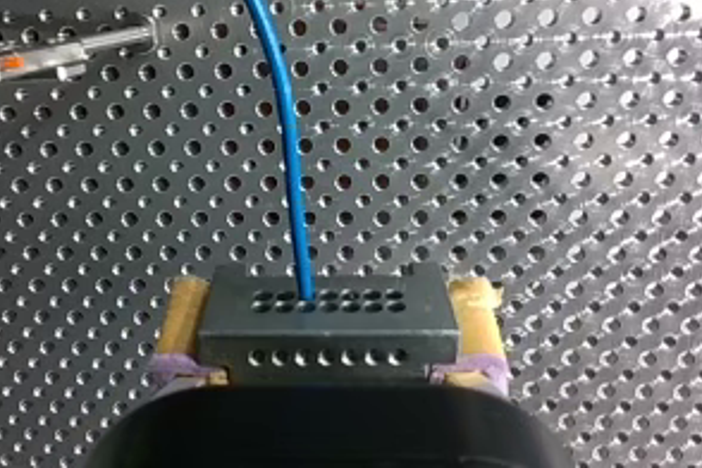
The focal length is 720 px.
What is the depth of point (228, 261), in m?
0.400
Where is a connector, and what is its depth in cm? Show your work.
Pixel: (328, 323)
Edge pixels: (198, 326), (454, 323)
Apparent size = √((454 - 198)² + (326 - 323)²) = 256 px
True size ≈ 4.0 cm
Depth = focal length × true size / apparent size = 720 × 4.0 / 256 = 11.2 cm
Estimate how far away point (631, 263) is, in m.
0.375
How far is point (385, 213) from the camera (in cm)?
38.5
